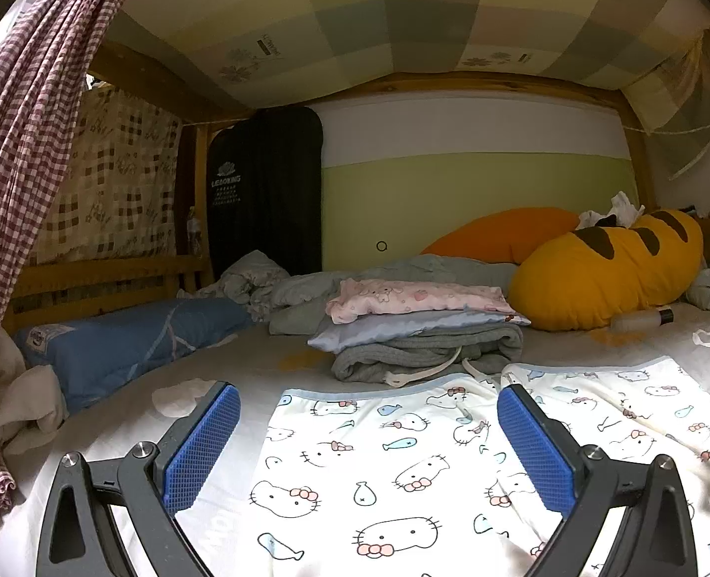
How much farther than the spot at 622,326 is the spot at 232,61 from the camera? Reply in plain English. by 0.247 metres
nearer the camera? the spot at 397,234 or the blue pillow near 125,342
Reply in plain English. The blue pillow near 125,342 sits closer.
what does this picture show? a gripper's view of a cosy bed with folded bedding, colourful cushions and white cartoon cat fabric spread out in front.
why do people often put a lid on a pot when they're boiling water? it keeps the heat in so the water boils faster.
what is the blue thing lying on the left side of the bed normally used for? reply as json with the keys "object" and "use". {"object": "pillow", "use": "resting your head on while sleeping"}
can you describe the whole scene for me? it's a bed in a curtained-off nook with a wooden frame and a checked cloth hanging overhead. a folded stack of bedding sits in the middle, with a blue pillow on the left and orange and yellow cushions on the right. in front there's white fabric with a cartoon cat print, and two blue-padded gripper fingers reach in from the bottom.
